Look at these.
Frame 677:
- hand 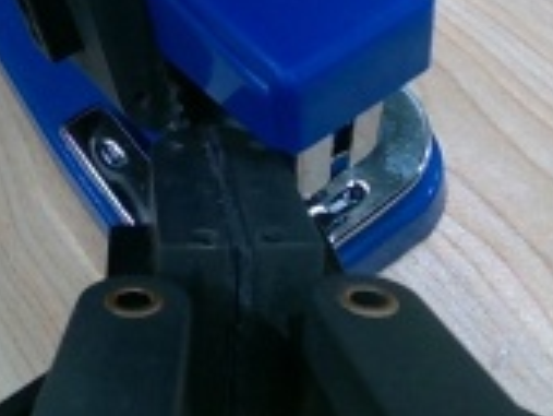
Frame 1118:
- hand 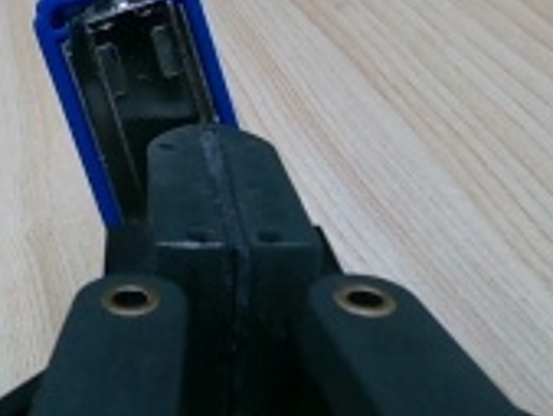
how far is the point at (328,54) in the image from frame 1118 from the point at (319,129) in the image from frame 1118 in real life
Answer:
4.3 centimetres
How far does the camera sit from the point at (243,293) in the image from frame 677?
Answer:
6.3 centimetres
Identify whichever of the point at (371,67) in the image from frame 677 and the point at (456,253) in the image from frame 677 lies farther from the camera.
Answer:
The point at (456,253) in the image from frame 677
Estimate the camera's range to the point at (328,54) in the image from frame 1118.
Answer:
28.0 centimetres
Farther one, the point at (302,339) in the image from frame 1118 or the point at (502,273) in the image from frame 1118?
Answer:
The point at (502,273) in the image from frame 1118
